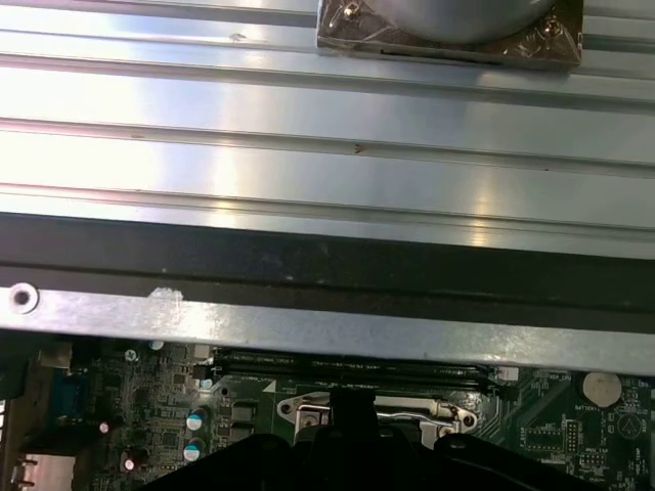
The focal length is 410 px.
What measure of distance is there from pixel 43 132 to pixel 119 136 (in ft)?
0.15

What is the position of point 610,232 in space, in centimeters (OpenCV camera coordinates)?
(17.5, -1.1, 24.6)

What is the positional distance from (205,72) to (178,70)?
1.6 centimetres

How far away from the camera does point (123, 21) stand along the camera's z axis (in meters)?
0.25

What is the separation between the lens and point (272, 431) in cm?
20.7

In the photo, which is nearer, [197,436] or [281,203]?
[197,436]

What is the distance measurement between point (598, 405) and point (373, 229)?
149mm

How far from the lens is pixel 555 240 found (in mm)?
245

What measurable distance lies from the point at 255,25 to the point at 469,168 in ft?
0.52

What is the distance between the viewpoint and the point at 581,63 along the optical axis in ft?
0.82

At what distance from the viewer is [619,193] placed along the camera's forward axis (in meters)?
0.25

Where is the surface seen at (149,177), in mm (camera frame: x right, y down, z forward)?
(-104, -43, 241)

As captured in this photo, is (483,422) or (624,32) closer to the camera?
(483,422)

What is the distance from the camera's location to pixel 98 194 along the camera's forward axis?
0.786 ft

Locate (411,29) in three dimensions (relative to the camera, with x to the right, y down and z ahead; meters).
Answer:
(0.051, -0.131, 0.238)

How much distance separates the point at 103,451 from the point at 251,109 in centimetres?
20.4

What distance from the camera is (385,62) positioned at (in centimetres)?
24.9

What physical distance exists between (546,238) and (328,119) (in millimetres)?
151

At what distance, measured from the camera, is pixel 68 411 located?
0.20 metres

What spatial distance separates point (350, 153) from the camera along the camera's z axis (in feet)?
0.83

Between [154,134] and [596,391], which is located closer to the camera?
[596,391]
